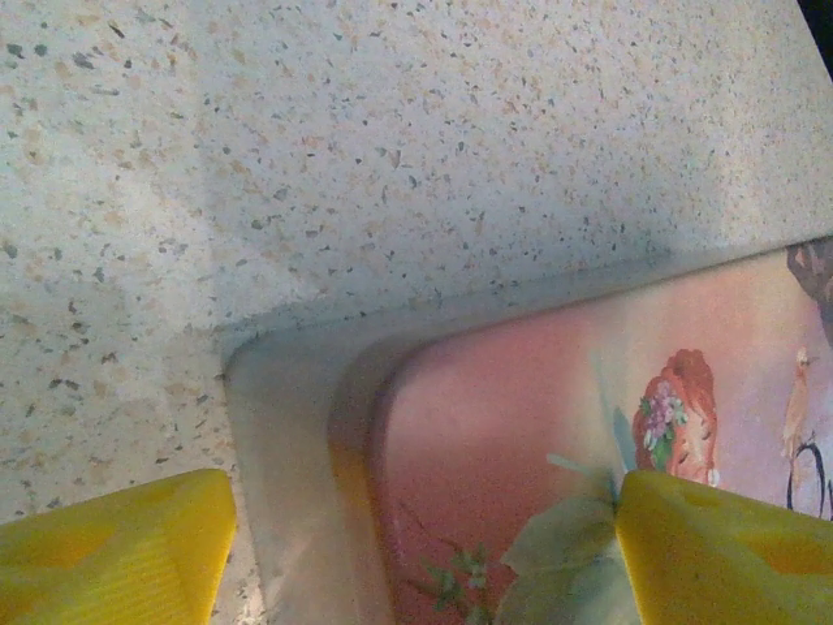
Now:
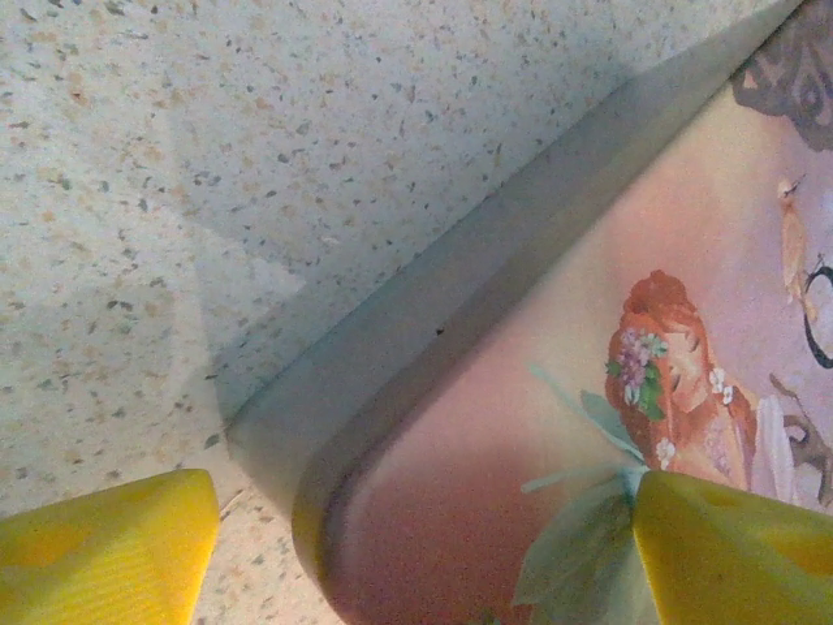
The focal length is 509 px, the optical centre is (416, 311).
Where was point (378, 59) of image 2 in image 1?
[364, 122]
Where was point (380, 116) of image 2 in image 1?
[363, 181]
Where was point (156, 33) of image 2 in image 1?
[129, 88]
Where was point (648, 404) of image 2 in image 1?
moved
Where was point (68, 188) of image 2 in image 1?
[15, 254]
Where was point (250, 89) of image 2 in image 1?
[227, 150]
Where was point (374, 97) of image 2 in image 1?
[357, 161]
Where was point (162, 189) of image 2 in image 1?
[122, 256]
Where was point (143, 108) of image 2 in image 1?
[108, 169]
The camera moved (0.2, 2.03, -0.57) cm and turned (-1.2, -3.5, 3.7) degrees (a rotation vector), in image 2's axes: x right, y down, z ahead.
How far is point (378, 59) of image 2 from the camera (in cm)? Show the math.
In image 1: (364, 122)
Lens distortion: small
Corrected for the turn = (364, 122) rotated by (1.2, 3.5, -3.7) degrees = (383, 114)
Parallax in y = 114 - 59 = 55 px
Pixels from centre = 114 - 311 = -197 px
Depth = (focal length * move down - pixels from centre * move ahead) / parallax = (509 * 2.03 - (-197) * (-0.57)) / 55 = (1033.27 - 112.29) / 55 = 920.98 / 55 = 16.7 cm
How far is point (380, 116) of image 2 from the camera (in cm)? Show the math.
In image 1: (363, 181)
Lens distortion: small
Corrected for the turn = (363, 181) rotated by (1.2, 3.5, -3.7) degrees = (385, 173)
Parallax in y = 173 - 116 = 57 px
Pixels from centre = 173 - 311 = -138 px
Depth = (focal length * move down - pixels from centre * move ahead) / parallax = (509 * 2.03 - (-138) * (-0.57)) / 57 = (1033.27 - 78.66) / 57 = 954.61 / 57 = 16.7 cm
